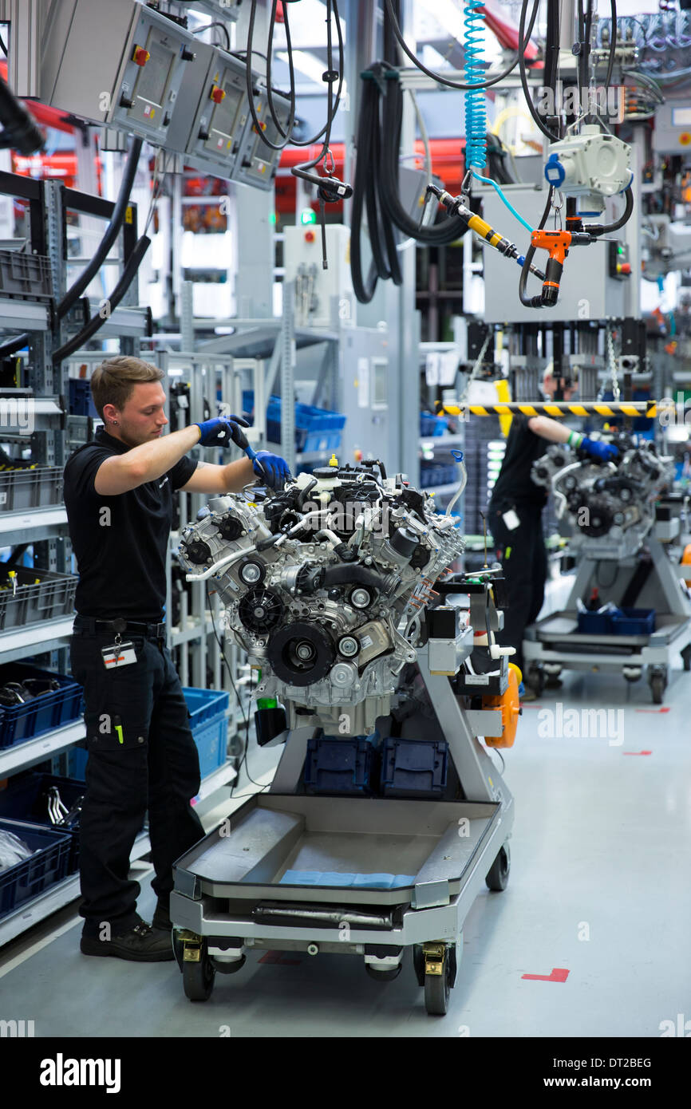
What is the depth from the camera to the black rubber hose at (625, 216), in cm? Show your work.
Opposite edges: (584, 232), (632, 190)
Real size across the view ~ 18.3 cm
Size in the image = sqrt((632 - 584)**2 + (232 - 190)**2) = 64 px
Focal length ~ 1130 px
Distance = focal length * real size / size in the image = 1130 * 18.3 / 64 = 323.1 cm
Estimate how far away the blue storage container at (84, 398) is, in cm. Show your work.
Opposite edges: (82, 378), (82, 415)
Real size across the view ~ 13.9 cm
Size in the image = 415 - 378 = 37 px
Distance = focal length * real size / size in the image = 1130 * 13.9 / 37 = 424.5 cm
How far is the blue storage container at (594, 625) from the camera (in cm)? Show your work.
Opposite edges: (577, 623), (610, 624)
Real size across the view ~ 19.6 cm
Size in the image = sqrt((610 - 577)**2 + (624 - 623)**2) = 33 px
Distance = focal length * real size / size in the image = 1130 * 19.6 / 33 = 671.2 cm
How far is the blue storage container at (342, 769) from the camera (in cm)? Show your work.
Opposite edges: (303, 766), (372, 766)
Real size across the view ~ 22.4 cm
Size in the image = 372 - 303 = 69 px
Distance = focal length * real size / size in the image = 1130 * 22.4 / 69 = 366.8 cm
